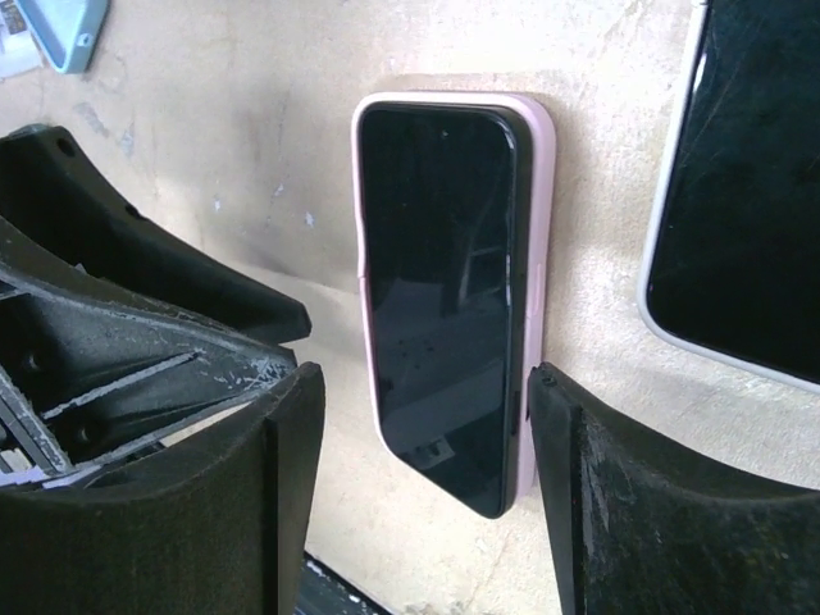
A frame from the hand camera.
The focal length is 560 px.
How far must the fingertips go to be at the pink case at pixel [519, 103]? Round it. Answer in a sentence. That's about 8 cm.
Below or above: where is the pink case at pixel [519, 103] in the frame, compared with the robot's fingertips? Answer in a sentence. The pink case at pixel [519, 103] appears above the robot's fingertips in the frame.
